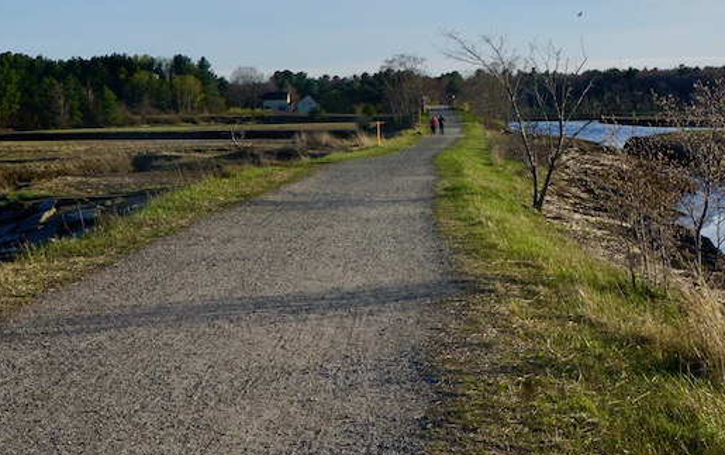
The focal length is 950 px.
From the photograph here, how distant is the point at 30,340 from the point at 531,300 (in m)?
4.83

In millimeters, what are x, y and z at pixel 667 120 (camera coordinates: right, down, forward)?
(3990, -1415, 12886)

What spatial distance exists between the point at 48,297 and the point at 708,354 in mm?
6186

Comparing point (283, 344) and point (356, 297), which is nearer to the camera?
point (283, 344)

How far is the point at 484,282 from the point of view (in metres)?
10.5

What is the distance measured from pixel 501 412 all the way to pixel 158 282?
17.5 ft

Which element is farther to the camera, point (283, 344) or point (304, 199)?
point (304, 199)

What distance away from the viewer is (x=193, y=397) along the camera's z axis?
6327 millimetres

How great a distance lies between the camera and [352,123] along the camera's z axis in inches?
2877

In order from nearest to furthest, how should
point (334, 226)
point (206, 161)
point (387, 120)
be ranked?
point (334, 226), point (206, 161), point (387, 120)

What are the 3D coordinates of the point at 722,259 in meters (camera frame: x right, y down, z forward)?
(6.00, 0.53, 16.61)

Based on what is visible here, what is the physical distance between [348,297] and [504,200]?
11.3 m

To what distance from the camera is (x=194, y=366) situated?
7.08 metres

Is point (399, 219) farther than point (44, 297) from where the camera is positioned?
Yes

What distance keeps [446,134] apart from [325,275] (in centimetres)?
4570

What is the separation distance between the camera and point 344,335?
26.7 feet

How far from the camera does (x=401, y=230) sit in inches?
580

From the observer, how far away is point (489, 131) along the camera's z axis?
5569 centimetres

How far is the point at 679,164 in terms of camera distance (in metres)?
14.3

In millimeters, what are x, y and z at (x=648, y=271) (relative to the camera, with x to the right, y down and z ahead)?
(3509, 532, 12165)

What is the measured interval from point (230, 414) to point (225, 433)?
0.35 metres

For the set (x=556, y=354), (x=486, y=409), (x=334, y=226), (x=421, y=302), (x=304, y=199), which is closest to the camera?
(x=486, y=409)

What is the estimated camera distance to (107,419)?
5.84m
